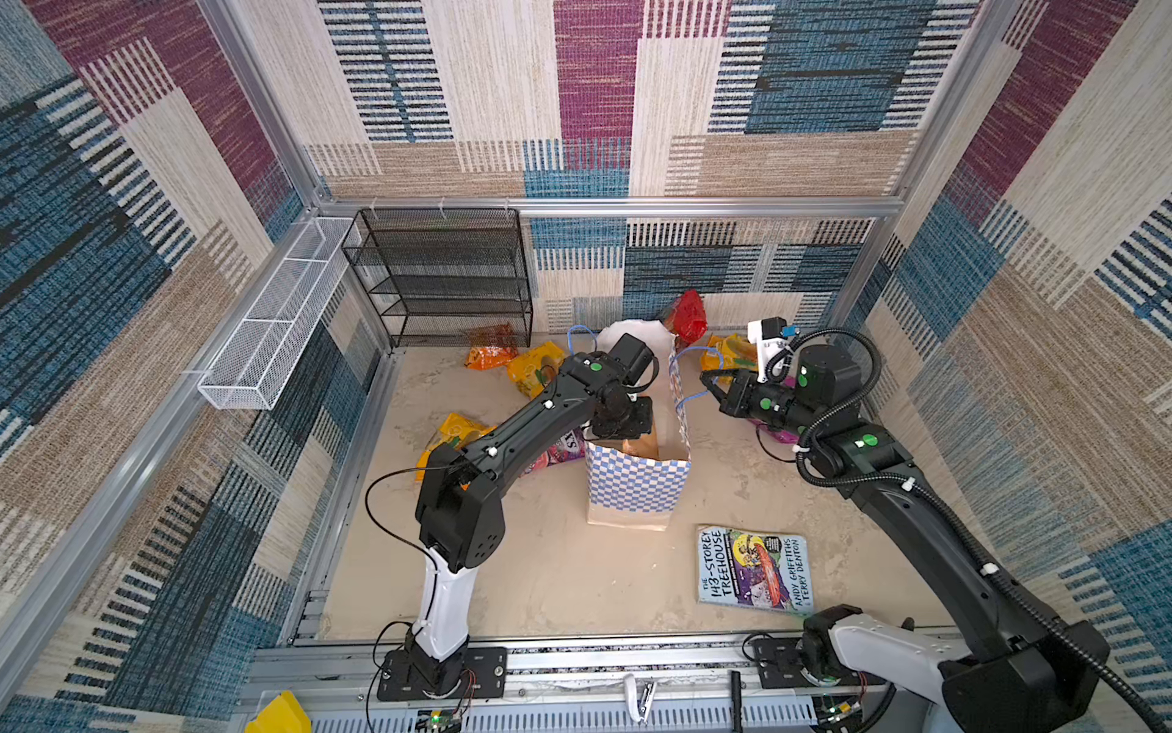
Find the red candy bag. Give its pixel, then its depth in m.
(689, 316), 1.103 m
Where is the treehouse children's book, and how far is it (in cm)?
(748, 568), 82.9 cm
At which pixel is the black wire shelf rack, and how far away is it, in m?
(467, 267), 1.110 m
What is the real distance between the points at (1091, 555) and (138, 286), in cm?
129.4
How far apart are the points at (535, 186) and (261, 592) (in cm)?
90.0
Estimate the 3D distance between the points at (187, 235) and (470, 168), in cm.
47.5
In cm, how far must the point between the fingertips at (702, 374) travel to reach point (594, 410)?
20.8
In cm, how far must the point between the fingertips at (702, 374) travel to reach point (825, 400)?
21.3
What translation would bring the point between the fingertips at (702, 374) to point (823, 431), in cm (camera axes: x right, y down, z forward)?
10.2, 7.0, -18.2
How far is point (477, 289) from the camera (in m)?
1.160
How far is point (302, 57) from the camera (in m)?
0.764
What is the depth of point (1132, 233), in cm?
57.0
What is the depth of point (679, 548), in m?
0.877
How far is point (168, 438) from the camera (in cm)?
59.3
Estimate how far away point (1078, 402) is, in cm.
63.5
